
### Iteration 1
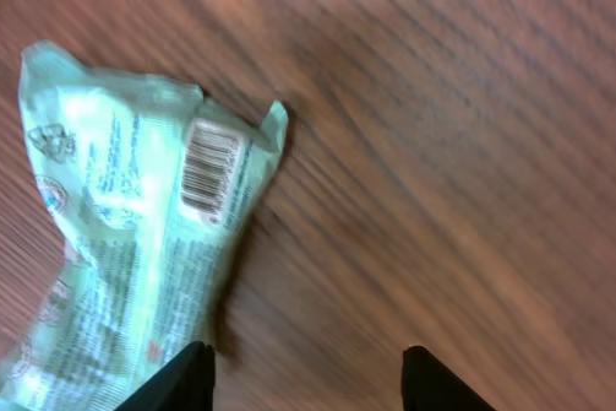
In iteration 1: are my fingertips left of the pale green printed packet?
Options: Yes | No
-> No

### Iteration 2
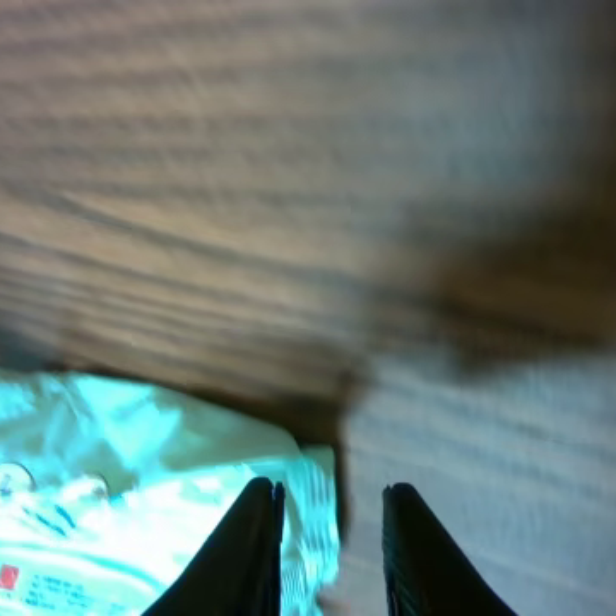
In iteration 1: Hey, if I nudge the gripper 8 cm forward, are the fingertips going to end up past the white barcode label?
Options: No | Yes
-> Yes
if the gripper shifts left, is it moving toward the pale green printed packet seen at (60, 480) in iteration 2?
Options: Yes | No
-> Yes
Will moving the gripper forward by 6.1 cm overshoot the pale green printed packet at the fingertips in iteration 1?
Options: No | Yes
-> Yes
